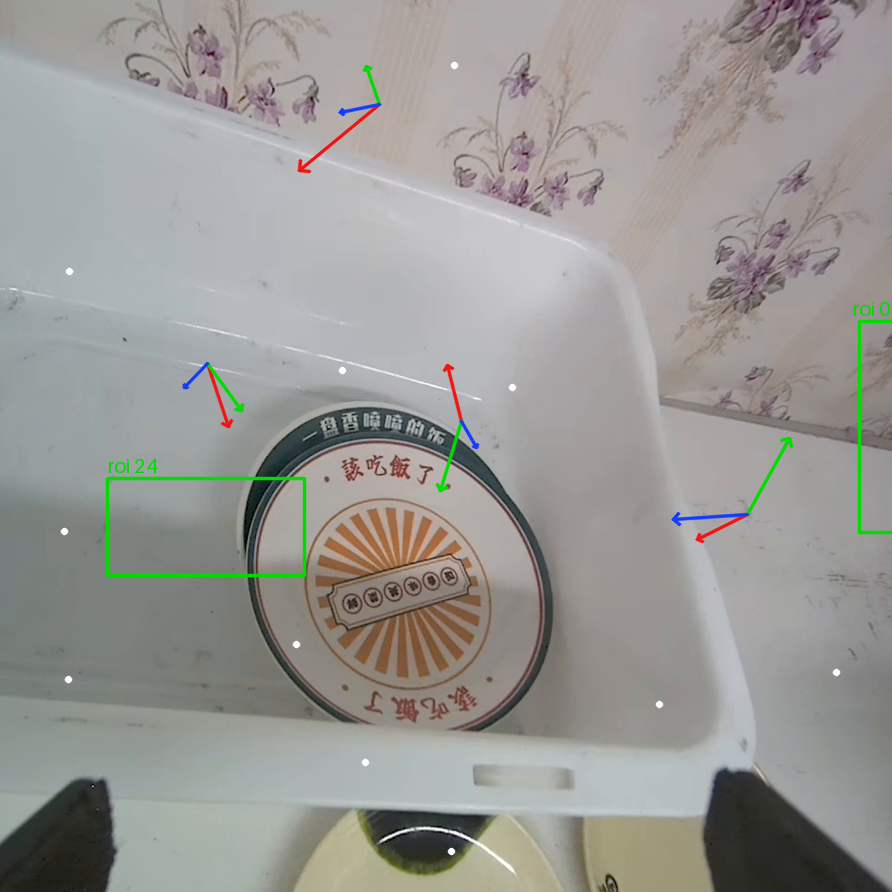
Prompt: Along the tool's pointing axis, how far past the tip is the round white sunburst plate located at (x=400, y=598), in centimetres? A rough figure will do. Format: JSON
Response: {"estimate_cm": 22}

